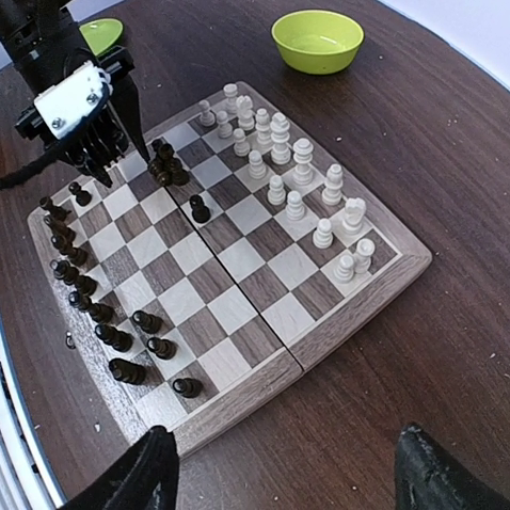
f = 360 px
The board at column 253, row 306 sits 18.3 cm from the gripper's fingertips.
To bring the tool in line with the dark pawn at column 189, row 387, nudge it left.
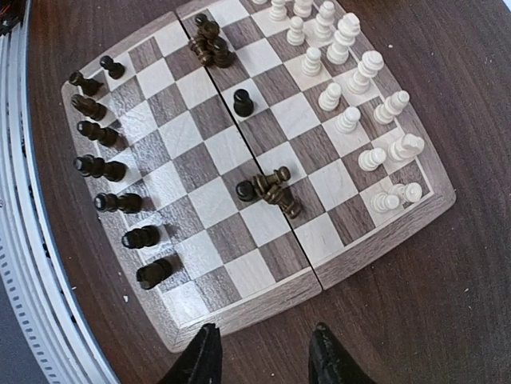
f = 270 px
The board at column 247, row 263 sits 10.8 cm from the gripper's fingertips.
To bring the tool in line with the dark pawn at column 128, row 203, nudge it left.
